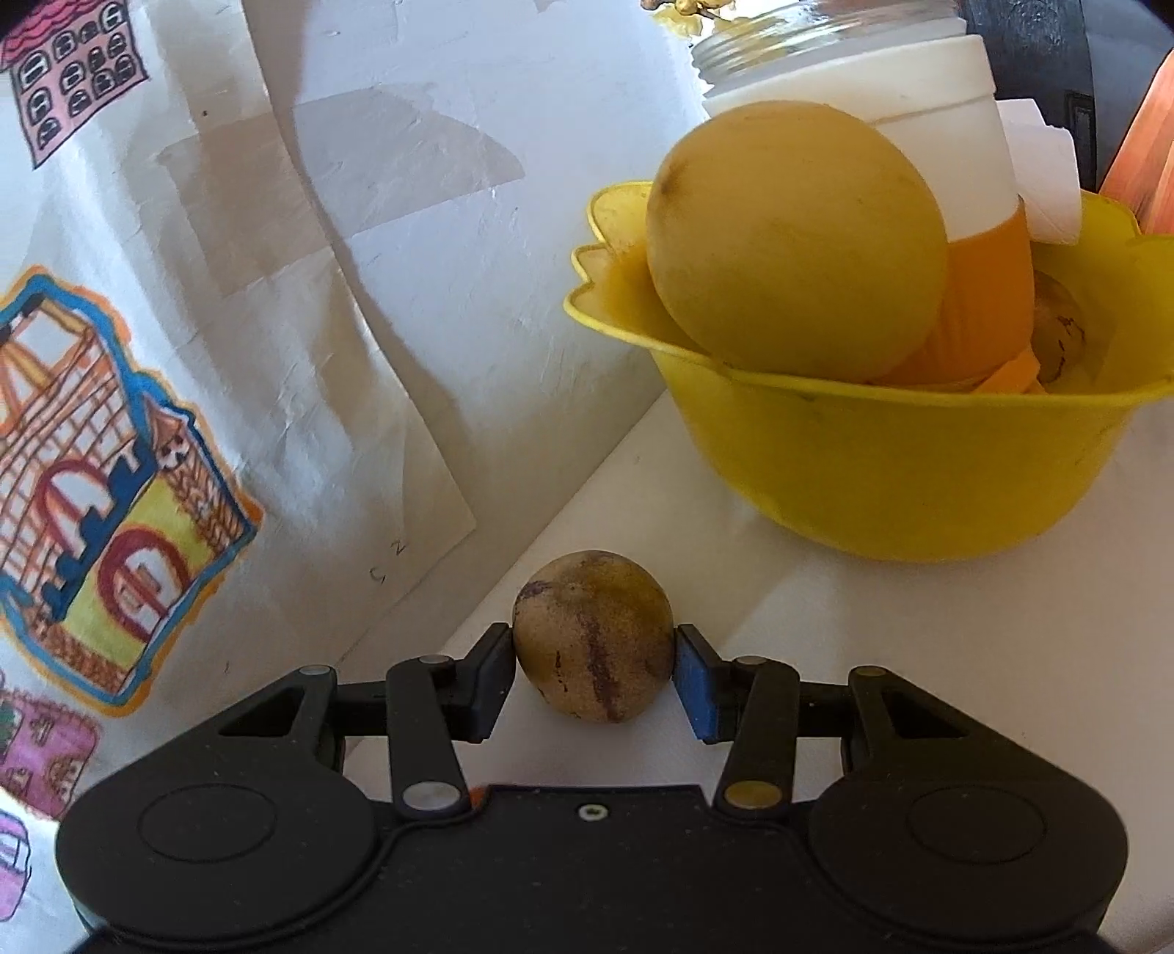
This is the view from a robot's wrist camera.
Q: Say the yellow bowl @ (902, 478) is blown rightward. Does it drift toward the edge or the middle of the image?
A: the edge
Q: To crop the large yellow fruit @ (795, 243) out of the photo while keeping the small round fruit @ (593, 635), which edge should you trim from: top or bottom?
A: top
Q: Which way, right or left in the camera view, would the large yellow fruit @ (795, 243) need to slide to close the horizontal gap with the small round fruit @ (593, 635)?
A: left
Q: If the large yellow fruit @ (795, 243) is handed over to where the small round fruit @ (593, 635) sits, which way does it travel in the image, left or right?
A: left
